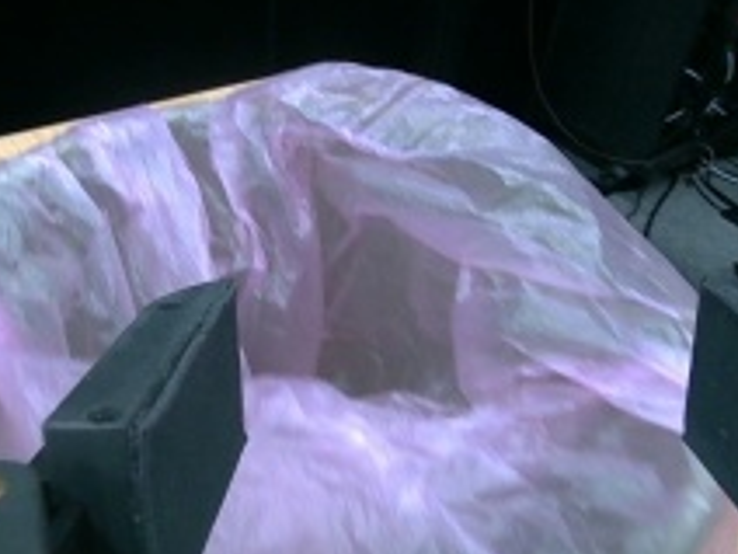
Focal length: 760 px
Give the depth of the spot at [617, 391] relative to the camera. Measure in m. About 0.182 m
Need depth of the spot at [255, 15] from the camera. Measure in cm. About 136.7 cm
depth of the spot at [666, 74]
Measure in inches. About 61.1 in
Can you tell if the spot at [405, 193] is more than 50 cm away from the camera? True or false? False
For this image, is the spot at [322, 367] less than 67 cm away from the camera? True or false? True
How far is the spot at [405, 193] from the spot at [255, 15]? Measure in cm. About 122.7 cm
